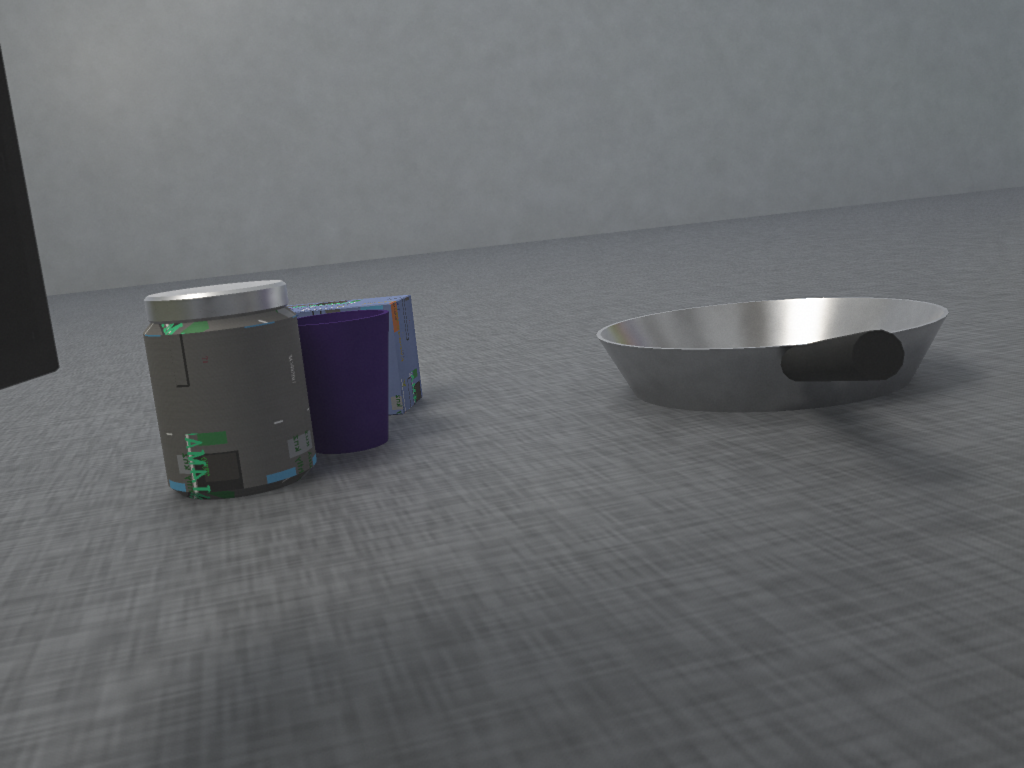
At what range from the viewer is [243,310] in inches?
20.95

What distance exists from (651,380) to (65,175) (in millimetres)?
3128

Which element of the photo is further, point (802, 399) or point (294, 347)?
point (802, 399)

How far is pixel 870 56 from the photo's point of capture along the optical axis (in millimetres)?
4050

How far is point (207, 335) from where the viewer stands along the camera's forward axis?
524 millimetres

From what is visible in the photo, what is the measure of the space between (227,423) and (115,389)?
0.530 m

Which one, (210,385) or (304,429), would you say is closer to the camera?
(210,385)

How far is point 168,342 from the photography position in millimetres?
528

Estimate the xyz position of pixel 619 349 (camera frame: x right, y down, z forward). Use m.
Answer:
(0.072, -0.023, 0.663)

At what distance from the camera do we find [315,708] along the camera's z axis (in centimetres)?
29.9

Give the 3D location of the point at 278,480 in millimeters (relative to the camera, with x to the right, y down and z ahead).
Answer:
(-130, 54, 549)

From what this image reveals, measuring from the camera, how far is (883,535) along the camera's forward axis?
1.288 ft

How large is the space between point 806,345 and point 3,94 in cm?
40.2

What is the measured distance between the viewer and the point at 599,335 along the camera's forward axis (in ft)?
2.333

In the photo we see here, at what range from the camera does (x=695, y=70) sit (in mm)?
3844

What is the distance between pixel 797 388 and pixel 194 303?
356 millimetres

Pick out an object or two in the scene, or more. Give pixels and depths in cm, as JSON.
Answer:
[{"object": "pan", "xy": [774, 366], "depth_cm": 59.8}, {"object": "jar", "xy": [229, 389], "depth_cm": 53.0}]
